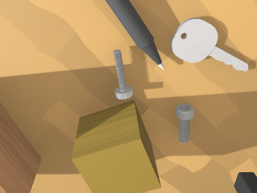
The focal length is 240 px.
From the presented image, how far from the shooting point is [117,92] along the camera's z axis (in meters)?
0.160

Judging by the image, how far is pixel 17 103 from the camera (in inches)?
6.68

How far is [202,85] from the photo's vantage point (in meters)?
0.173

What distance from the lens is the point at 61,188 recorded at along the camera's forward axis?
0.217m

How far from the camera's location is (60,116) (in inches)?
7.00

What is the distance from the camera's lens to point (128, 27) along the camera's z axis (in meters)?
0.138

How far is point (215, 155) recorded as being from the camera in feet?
0.681

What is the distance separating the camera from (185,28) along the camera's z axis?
0.486 feet
